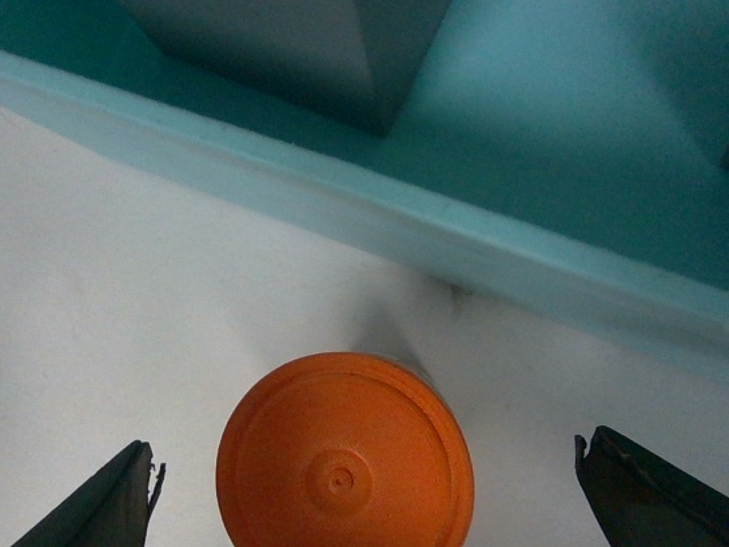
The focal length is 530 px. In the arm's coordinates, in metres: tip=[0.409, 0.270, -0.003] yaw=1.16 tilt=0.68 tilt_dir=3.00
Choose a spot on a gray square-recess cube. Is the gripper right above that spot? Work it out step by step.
Gray square-recess cube: at (345, 59)
Going straight down, the gripper lands at: (344, 445)
Offset right in the image ≈ -0.003 m
Offset up in the image ≈ 0.092 m
Image right, in the arm's axes = (cos(yaw), sin(yaw)) = (cos(1.16), sin(1.16)) = (0.399, 0.917)
Image up, in the arm's axes = (-sin(yaw), cos(yaw)) = (-0.917, 0.399)
Move = offset right × image right + offset up × image up = -0.003 × (0.399, 0.917) + 0.092 × (-0.917, 0.399) = (-0.086, 0.034) m
Target = tip + move = (0.409, 0.270) + (-0.086, 0.034) = (0.323, 0.304) m
Length of the move = √((-0.086)² + 0.034²) = 0.092 m
Lined up (within 0.02 m)? 0.092 ≥ 0.02, so no
